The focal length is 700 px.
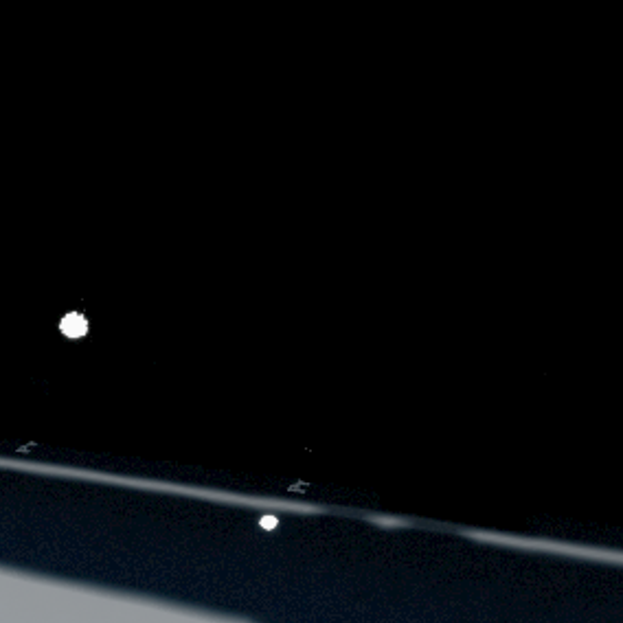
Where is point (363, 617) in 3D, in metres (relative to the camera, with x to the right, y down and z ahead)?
(0.30, 1.82, 3.85)

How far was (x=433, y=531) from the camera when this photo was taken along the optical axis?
459cm

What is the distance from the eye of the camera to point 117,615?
13.0 feet

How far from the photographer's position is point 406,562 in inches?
170

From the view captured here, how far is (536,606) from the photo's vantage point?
3886 mm

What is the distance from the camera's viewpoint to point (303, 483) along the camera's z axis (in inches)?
206

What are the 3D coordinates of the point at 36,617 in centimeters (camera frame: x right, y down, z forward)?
(-170, 190, 395)

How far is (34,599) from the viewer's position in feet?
13.5

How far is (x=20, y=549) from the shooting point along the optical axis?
15.2 ft

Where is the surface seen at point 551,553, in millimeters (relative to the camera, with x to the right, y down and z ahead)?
(1533, 1578, 4313)

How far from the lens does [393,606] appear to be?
12.9ft

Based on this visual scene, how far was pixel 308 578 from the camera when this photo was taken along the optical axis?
4.19 meters
